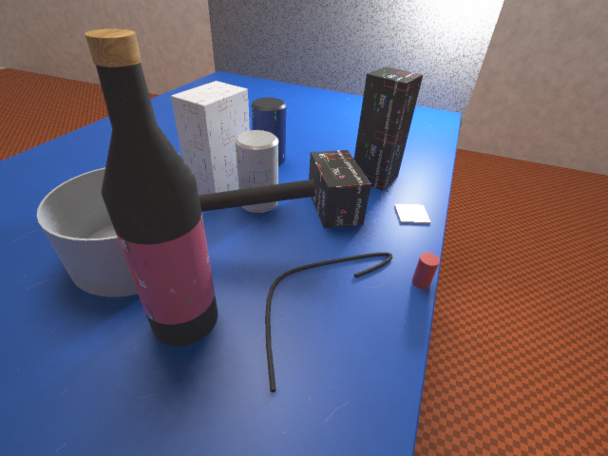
1. What's the z-distance of the tile at (412,214) from the camera? In centimetres, please. No need to be exact.
About 60 centimetres from the camera.
2. What's the 3D distance the bottle at (152,199) to the box at (386,123)? In centimetres, please. No need to be exact.
It's about 44 centimetres.
3. distance camera the bottle at (152,199)
In centimetres, please. No need to be exact.
I'd estimate 27 centimetres.
